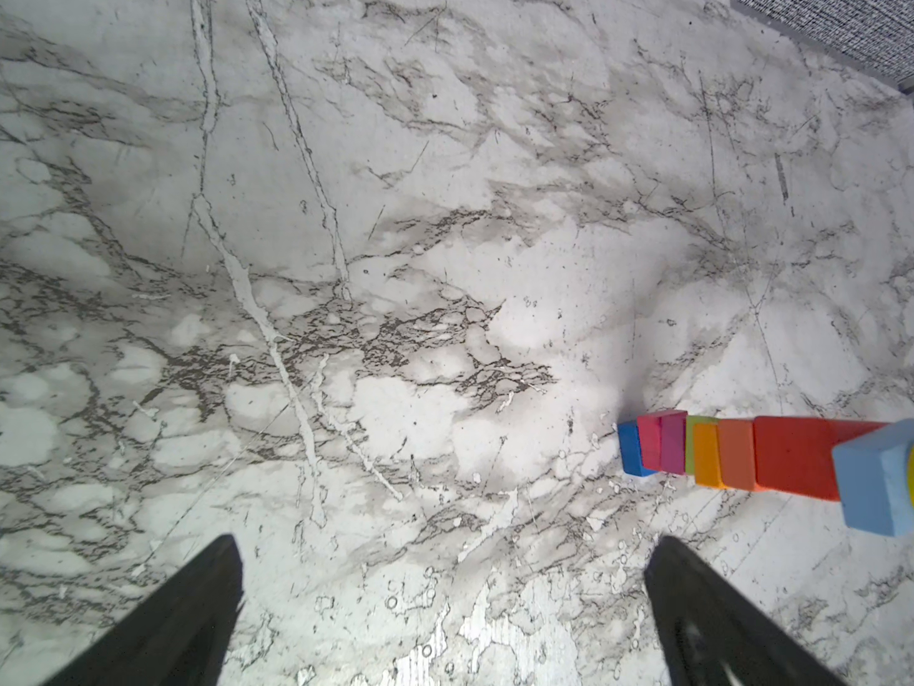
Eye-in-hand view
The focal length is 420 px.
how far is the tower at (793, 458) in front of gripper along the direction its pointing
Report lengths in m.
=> approx. 0.069 meters
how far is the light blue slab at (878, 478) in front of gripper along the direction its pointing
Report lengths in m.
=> approx. 0.048 meters
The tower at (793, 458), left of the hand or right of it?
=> right
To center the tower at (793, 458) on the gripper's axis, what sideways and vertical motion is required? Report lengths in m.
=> 0.147 meters right, then 0.038 meters down
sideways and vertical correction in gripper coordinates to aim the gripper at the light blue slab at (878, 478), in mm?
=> 158 millimeters right, then 28 millimeters down
